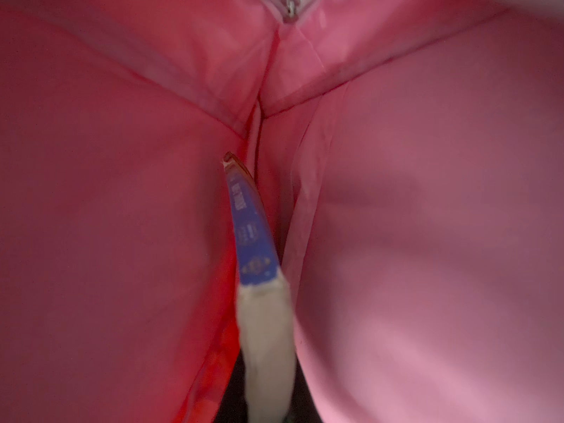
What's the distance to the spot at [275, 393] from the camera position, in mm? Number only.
62
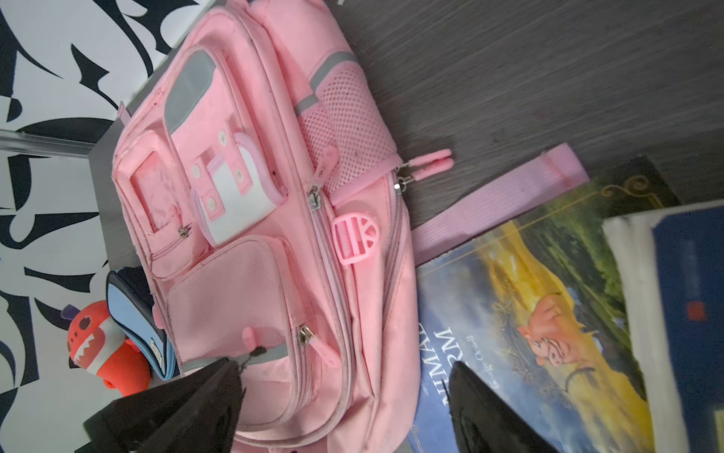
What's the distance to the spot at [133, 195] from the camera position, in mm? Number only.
323
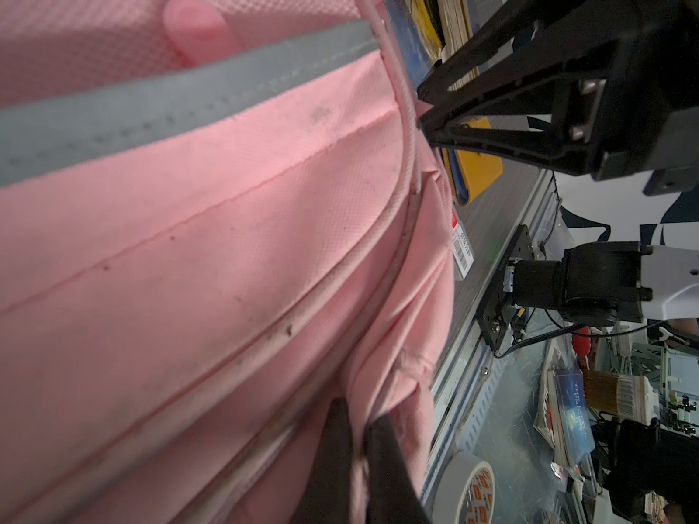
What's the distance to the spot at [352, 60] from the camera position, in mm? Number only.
79
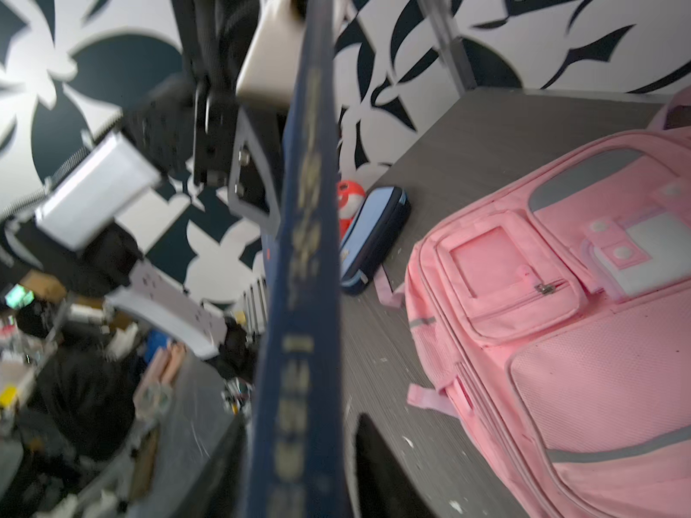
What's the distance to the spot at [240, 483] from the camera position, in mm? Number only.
65
